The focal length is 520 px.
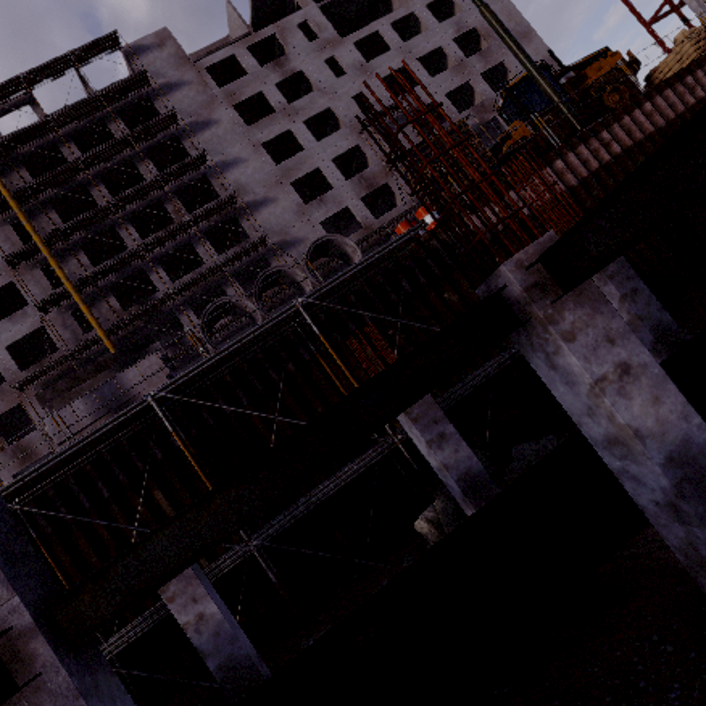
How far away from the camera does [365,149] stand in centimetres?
4382

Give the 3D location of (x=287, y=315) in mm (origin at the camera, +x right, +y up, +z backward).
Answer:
(-1649, 907, -13099)

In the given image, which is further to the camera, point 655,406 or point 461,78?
point 461,78

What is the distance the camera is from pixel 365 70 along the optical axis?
45.9 metres

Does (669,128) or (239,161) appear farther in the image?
(239,161)

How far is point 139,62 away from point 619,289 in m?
42.7

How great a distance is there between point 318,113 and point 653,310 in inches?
1558

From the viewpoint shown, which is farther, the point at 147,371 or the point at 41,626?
the point at 147,371

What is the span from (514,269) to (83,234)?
38766 millimetres

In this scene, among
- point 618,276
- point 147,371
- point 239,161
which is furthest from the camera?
point 239,161

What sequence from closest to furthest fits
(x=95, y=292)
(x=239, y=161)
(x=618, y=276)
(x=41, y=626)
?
(x=41, y=626)
(x=618, y=276)
(x=95, y=292)
(x=239, y=161)

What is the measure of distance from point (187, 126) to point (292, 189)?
957 centimetres

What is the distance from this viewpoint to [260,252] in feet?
132

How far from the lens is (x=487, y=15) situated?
61.5 ft

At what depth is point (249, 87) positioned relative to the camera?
43832 millimetres

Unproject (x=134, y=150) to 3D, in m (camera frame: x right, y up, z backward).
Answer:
(-16.81, 15.37, -40.90)

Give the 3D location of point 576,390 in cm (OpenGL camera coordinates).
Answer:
(196, -35, -456)

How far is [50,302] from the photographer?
3581 cm

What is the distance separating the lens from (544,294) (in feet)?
14.7

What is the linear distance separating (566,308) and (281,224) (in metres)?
38.4

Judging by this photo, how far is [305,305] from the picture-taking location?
43.5 ft

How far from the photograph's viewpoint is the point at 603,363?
4.37m

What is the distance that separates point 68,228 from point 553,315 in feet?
132
